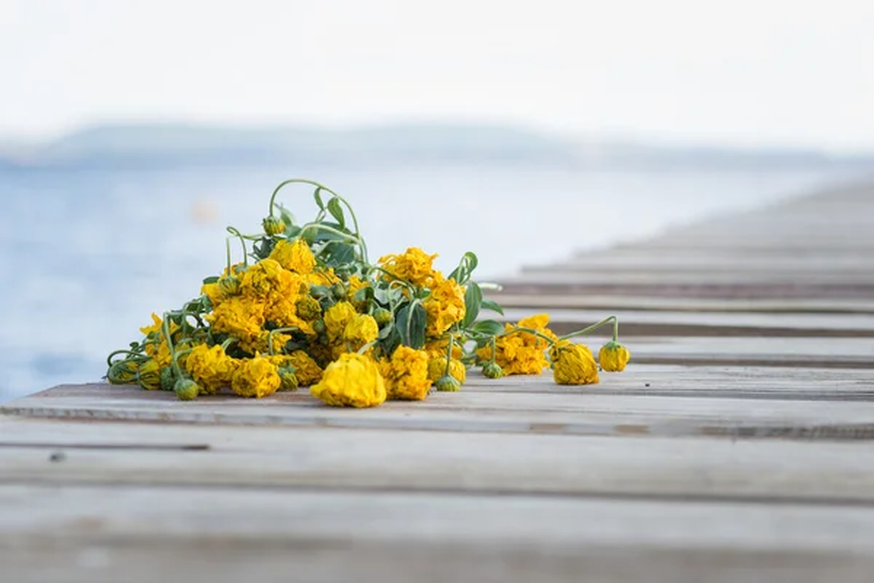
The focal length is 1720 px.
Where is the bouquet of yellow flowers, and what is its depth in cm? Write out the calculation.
Location: (343, 324)
Edge pixels: (111, 354), (613, 333)
Size in the image = √((613 − 111)² + (354 − 333)²) = 502 px
Physical size ≈ 33.0 cm
Distance = focal length × physical size / size in the image = 1720 × 33.0 / 502 = 113.1 cm
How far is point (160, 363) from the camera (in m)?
1.129
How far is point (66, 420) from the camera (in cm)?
105.6
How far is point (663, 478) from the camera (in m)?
0.935
